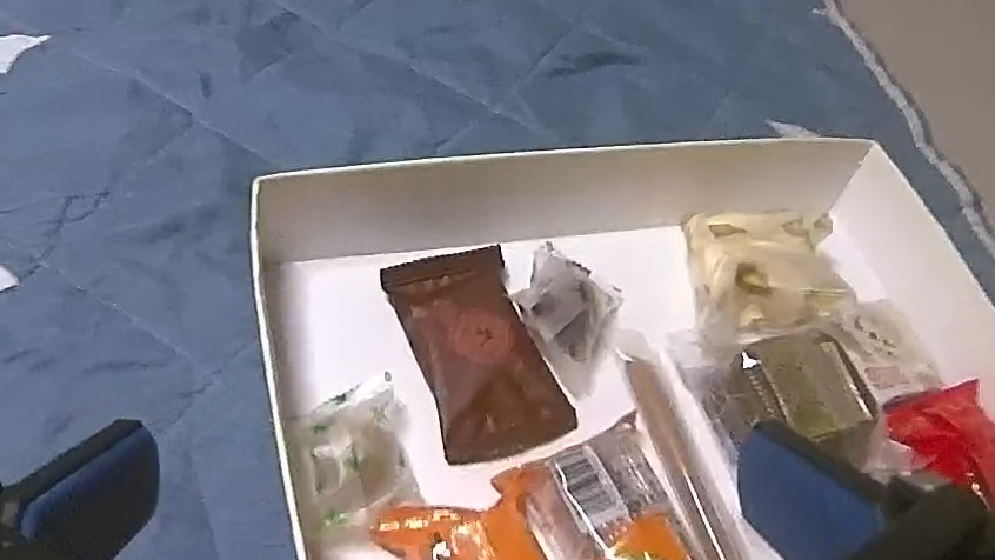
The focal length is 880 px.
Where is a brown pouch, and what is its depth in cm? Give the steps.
Location: (479, 354)
Edges: (422, 373), (530, 332)
Size in the image = sqrt((530 - 422)^2 + (373 - 332)^2) = 116 px
Actual size ≈ 4.8 cm
Distance = focal length * actual size / size in the image = 880 * 4.8 / 116 = 36.4 cm
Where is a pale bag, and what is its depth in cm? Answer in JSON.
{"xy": [755, 266], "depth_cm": 37.9}
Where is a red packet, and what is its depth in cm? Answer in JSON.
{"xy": [950, 431], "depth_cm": 34.2}
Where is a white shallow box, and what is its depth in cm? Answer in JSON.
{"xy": [568, 177], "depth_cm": 39.7}
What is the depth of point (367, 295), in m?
0.377
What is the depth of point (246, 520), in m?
0.301
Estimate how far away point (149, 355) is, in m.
0.340
